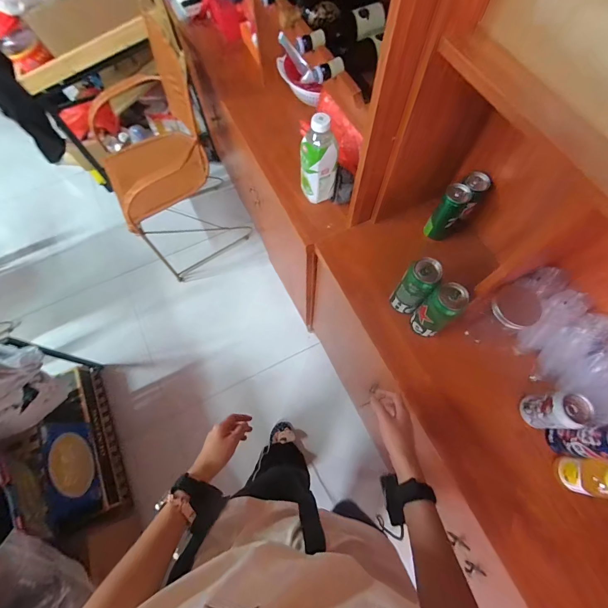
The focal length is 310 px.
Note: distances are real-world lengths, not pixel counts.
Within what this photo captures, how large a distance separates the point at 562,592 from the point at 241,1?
162.7 cm

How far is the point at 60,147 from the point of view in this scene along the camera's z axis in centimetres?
170.9

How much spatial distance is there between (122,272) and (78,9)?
1019mm

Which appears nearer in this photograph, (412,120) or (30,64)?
(412,120)

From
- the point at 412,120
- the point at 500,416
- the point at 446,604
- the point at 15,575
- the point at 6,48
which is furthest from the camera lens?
the point at 6,48

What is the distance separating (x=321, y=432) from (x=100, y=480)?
82.4 cm

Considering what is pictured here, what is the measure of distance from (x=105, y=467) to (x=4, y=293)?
1000 millimetres

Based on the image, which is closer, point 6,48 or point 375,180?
point 375,180

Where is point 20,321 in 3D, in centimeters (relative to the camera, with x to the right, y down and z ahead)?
(-134.2, 8.4, 148.9)

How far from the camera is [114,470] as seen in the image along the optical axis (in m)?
1.22

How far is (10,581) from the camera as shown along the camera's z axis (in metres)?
0.71

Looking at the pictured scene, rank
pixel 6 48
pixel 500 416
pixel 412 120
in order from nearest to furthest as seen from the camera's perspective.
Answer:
pixel 412 120, pixel 500 416, pixel 6 48

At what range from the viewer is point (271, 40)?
87.3 cm

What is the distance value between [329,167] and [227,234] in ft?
3.45

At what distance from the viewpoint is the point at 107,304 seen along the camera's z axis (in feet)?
5.15

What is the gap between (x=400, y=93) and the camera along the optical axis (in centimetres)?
50.4

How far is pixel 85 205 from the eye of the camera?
180.4cm

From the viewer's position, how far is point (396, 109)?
1.755 feet

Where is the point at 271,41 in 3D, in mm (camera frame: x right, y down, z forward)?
(-91, -730, 874)

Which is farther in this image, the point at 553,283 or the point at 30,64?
the point at 30,64

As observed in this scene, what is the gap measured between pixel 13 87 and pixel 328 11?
154.1cm

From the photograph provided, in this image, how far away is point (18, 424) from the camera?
88.0cm

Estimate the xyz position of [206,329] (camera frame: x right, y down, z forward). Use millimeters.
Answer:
(-485, 125, 1568)
